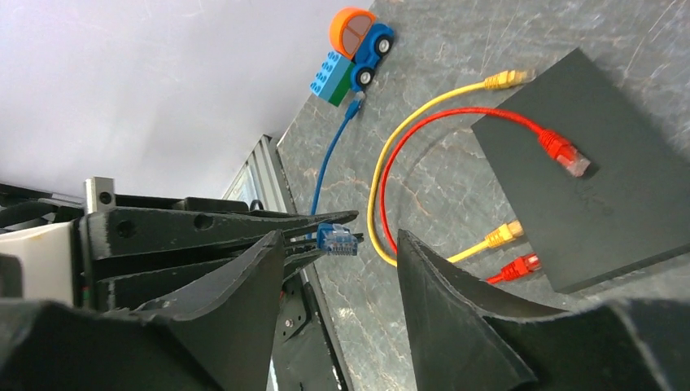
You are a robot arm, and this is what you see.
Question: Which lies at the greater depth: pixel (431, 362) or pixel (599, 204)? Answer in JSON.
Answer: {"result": "pixel (599, 204)"}

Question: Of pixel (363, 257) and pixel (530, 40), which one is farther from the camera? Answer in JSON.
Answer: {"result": "pixel (363, 257)"}

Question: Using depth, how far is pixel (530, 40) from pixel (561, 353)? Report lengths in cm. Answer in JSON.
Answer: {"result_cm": 36.2}

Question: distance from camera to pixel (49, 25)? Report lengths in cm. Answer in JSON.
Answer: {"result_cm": 48.7}

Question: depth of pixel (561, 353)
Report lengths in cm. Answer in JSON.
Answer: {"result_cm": 4.2}

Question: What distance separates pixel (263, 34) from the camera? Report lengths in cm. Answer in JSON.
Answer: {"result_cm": 59.0}

